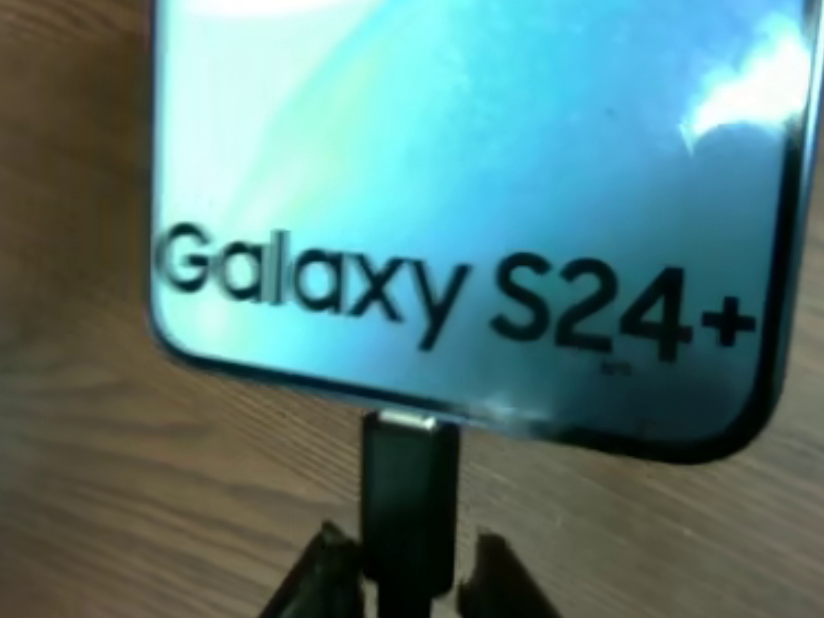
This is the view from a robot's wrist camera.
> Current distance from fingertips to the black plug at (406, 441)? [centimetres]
2.2 centimetres from the fingertips.
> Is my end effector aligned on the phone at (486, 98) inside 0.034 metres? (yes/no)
No.
